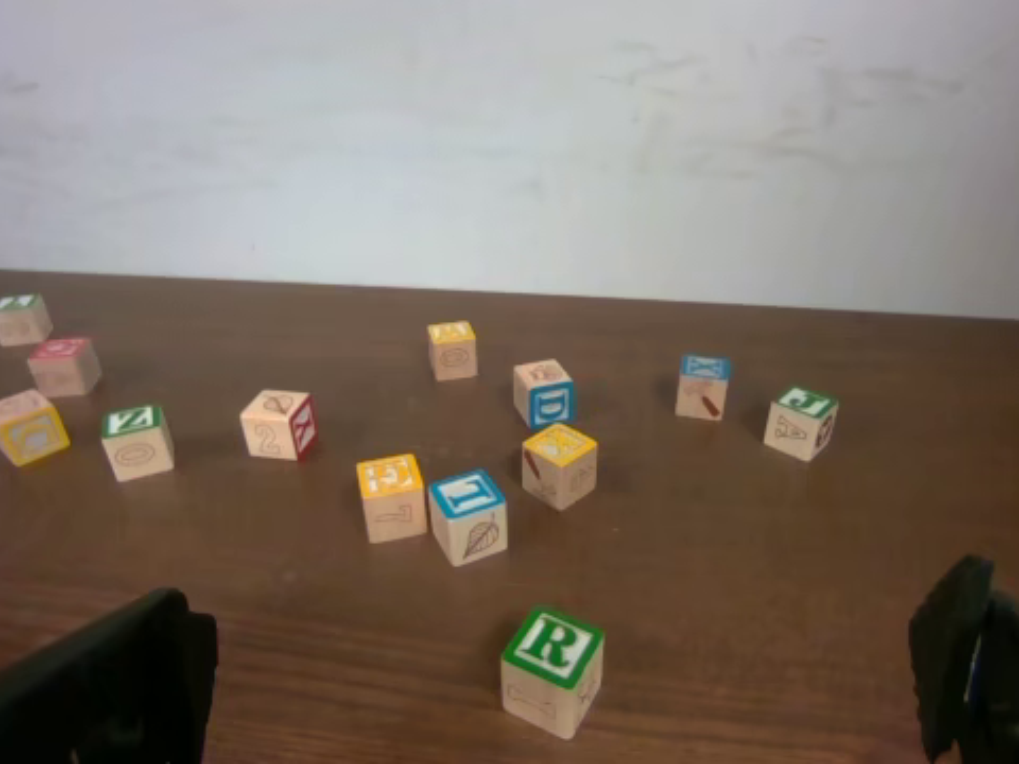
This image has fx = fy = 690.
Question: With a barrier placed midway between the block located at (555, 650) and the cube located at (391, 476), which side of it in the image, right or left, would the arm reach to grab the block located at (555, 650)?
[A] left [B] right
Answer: B

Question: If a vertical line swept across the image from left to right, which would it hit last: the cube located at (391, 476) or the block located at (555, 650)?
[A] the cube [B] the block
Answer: B

